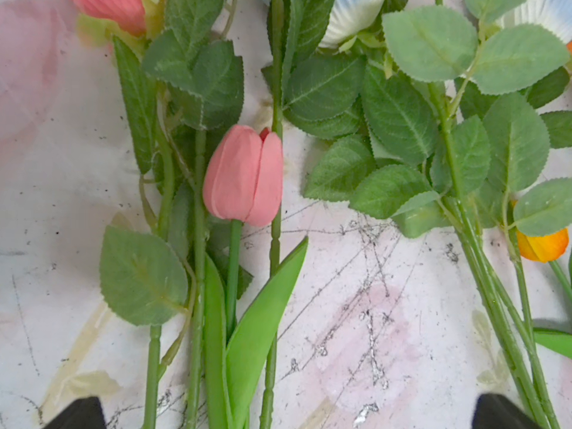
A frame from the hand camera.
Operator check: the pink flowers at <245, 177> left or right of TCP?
Left

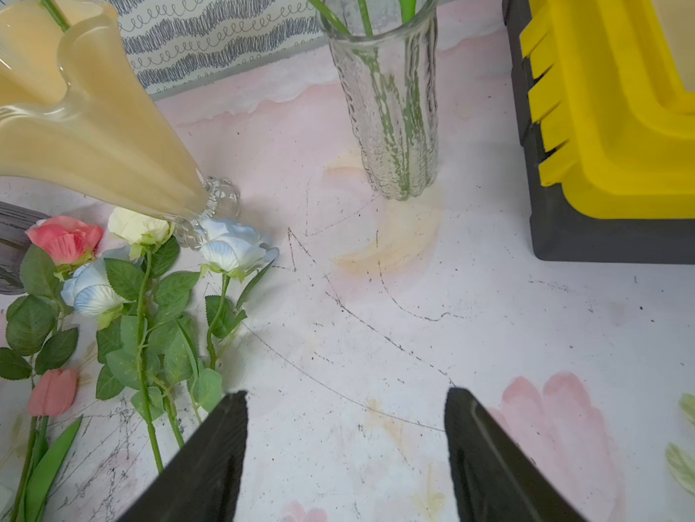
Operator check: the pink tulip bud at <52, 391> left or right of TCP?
Left

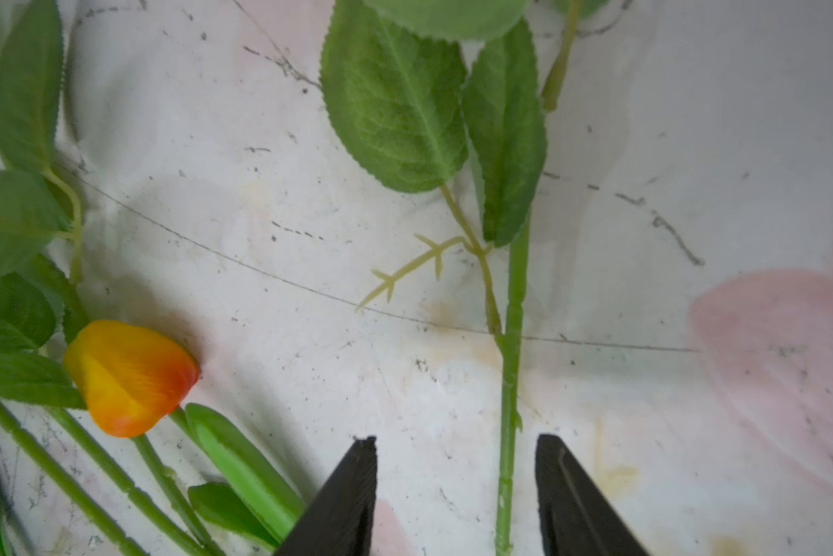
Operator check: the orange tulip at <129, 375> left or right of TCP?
Left

